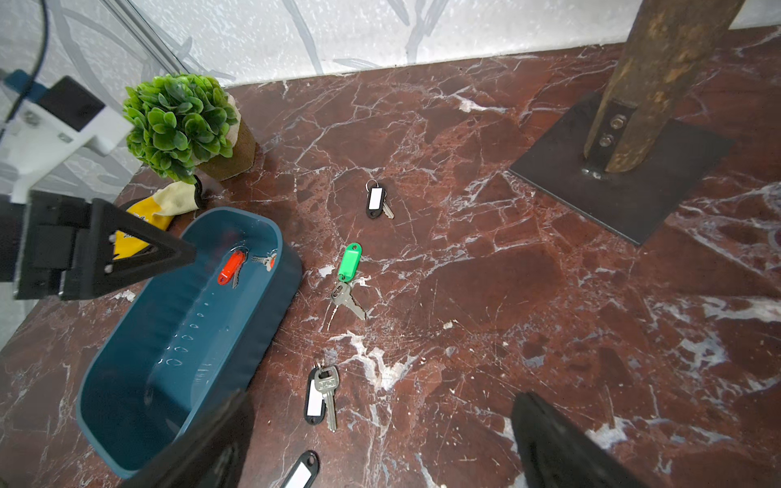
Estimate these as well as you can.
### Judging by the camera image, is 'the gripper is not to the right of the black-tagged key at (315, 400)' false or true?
False

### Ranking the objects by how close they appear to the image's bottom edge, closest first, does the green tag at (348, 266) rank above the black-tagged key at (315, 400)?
No

